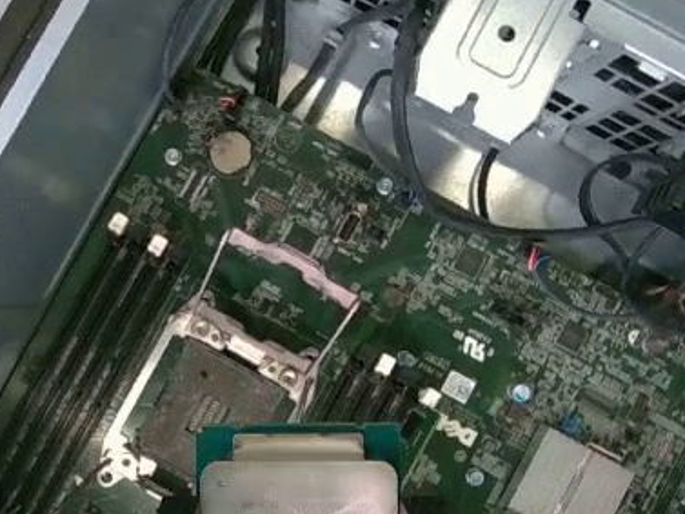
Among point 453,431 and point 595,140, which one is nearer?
point 453,431

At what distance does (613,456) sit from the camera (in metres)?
0.340

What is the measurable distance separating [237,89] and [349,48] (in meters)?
0.069

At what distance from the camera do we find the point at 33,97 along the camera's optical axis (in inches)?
7.36

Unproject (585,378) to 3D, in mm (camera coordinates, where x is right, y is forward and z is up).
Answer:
(111, 348, -56)

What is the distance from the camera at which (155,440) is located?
0.324 meters

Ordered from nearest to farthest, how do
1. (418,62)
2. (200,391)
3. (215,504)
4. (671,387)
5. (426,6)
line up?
(215,504), (418,62), (426,6), (200,391), (671,387)

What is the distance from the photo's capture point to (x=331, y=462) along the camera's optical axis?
0.157 meters

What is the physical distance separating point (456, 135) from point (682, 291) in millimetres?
124

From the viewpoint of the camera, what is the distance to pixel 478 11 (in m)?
0.267

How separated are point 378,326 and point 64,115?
174 mm

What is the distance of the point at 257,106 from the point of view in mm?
340

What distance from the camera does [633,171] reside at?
14.64 inches

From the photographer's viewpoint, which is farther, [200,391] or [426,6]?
[200,391]

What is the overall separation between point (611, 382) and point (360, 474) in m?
0.226

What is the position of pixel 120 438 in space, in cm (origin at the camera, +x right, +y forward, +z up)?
(-10.2, 32.4, -8.4)

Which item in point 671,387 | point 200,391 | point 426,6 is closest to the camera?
point 426,6

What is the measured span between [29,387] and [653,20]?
0.298 meters

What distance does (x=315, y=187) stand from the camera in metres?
0.341

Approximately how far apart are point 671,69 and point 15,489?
32.5 cm

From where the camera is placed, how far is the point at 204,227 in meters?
0.335

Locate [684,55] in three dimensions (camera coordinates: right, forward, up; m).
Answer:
(0.124, 0.276, 0.074)

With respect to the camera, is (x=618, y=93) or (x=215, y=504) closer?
(x=215, y=504)
